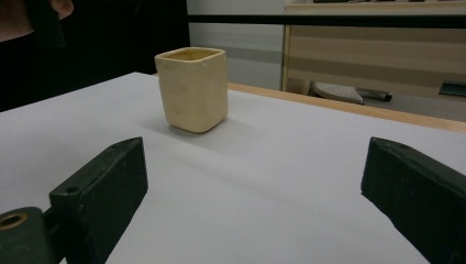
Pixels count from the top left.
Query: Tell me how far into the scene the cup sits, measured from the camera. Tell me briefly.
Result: About 11.9in.
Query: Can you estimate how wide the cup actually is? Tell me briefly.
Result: roughly 3.8in
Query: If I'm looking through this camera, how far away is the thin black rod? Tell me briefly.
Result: 32.5in or so.
